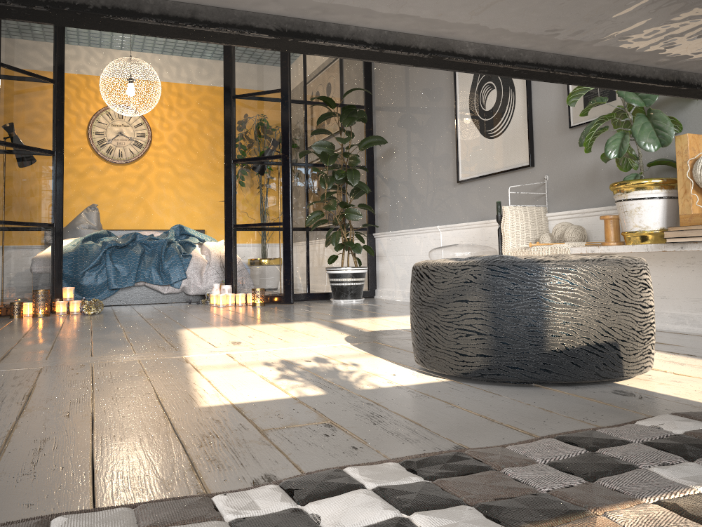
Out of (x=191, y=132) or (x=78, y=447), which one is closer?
(x=78, y=447)

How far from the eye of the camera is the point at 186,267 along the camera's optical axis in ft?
18.0

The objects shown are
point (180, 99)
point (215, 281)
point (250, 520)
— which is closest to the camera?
point (250, 520)

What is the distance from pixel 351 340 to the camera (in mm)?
2703

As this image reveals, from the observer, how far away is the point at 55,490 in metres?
0.98

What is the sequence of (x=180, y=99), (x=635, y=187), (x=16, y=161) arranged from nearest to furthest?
(x=635, y=187)
(x=16, y=161)
(x=180, y=99)

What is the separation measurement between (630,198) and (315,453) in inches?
81.1

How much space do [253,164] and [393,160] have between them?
122cm

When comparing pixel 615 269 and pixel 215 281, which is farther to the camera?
pixel 215 281

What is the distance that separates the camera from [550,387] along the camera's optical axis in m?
1.66

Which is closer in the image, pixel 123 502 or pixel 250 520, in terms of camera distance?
pixel 250 520

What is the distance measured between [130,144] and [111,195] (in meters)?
0.65

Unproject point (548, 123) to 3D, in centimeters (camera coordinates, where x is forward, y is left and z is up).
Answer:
(357, -115, 82)

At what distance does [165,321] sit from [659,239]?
8.98 ft

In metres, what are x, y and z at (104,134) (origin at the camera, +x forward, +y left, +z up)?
(7.31, 2.94, 1.54)

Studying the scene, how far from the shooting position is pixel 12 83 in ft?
14.3

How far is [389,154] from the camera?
5.48m

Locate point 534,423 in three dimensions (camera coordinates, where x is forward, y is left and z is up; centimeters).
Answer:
(131, -38, -33)

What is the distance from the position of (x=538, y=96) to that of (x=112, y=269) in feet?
12.0

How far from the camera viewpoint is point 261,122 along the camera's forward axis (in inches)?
202

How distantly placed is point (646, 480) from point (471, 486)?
0.82ft

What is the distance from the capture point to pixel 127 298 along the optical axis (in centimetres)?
542

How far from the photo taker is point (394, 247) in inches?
214
